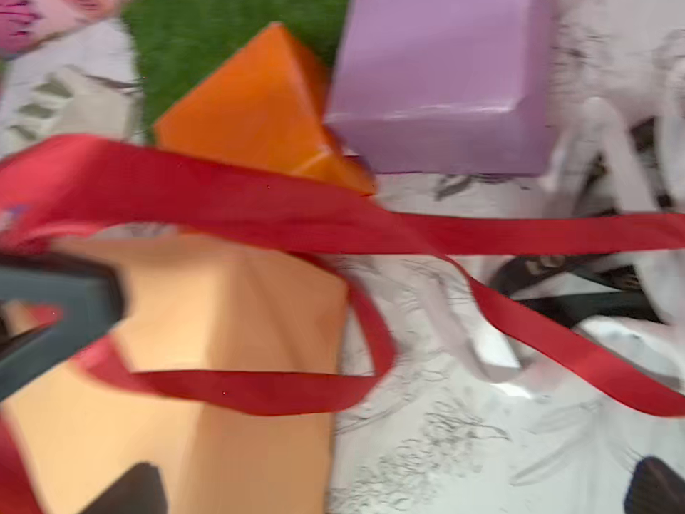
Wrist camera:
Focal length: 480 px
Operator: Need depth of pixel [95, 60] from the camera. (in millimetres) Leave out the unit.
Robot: 672
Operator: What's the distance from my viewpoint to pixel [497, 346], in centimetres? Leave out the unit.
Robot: 30.1
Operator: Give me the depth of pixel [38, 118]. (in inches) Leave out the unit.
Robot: 26.9
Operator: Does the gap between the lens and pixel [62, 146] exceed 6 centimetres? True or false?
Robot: true
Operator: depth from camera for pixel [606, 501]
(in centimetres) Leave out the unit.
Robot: 25.3
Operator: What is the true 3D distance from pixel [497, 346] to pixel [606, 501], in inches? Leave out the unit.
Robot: 3.7
